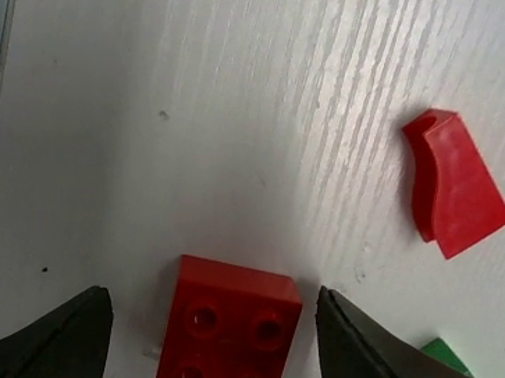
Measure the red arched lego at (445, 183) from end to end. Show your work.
Actual size ≈ 3.4 cm
Endpoints: (414, 121), (475, 244)
Size in the image = sqrt((475 - 414)^2 + (244 - 121)^2) = 137 px
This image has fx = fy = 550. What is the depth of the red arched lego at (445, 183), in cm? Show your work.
Depth = focal length * actual size / size in the image = 550 * 3.4 / 137 = 13.6 cm
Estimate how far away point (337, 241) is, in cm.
14.9
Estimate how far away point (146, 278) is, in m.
0.149
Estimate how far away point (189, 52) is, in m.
0.133
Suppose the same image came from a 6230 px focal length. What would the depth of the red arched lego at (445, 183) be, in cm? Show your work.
Depth = focal length * actual size / size in the image = 6230 * 3.4 / 137 = 154.6 cm
